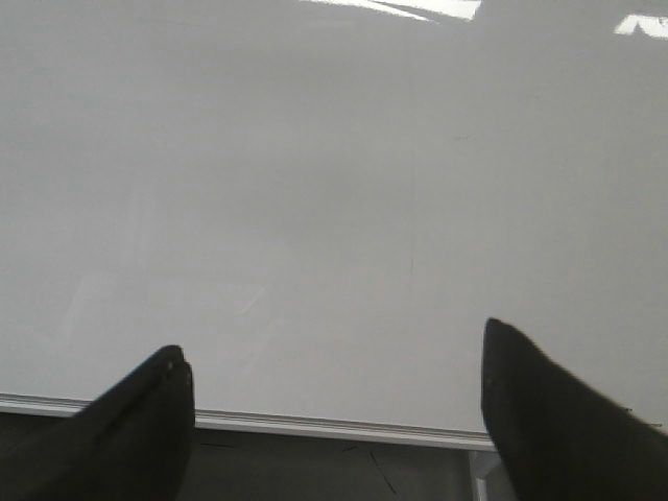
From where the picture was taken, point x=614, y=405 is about 0.084 meters away.
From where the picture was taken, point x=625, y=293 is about 0.386 meters away.
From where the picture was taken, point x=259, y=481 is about 1.078 meters away.
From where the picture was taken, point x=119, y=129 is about 0.347 meters away.
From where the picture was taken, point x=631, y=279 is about 0.381 meters away.
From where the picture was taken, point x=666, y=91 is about 0.330 meters away.
